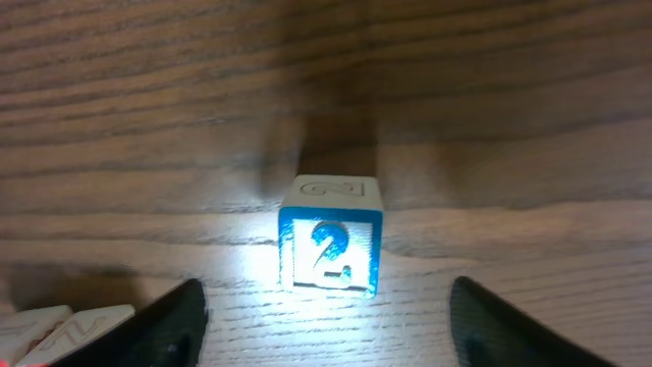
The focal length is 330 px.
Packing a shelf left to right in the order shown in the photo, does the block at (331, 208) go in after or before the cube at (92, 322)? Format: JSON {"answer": "after"}
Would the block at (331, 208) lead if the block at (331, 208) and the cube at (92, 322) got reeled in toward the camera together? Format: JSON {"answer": "yes"}
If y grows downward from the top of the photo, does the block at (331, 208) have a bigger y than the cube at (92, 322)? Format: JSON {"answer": "no"}
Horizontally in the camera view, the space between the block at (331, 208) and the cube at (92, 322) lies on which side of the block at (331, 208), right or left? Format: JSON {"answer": "left"}
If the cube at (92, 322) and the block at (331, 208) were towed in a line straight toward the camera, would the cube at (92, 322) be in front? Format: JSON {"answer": "no"}
